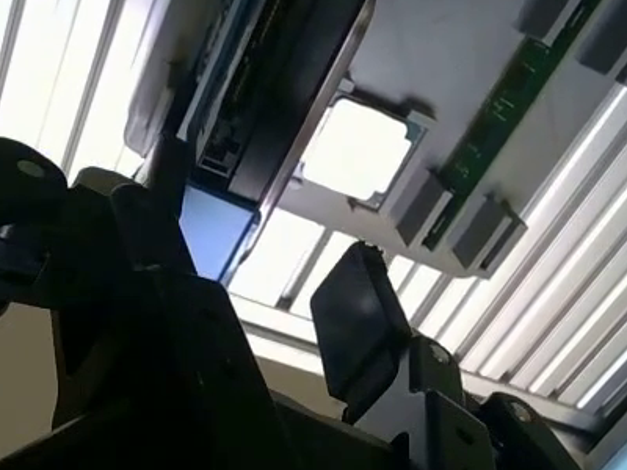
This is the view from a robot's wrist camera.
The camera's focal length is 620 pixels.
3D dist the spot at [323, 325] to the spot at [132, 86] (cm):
18.4
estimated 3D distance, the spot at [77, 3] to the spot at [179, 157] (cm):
16.4
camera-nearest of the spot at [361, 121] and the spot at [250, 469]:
spot at [250, 469]
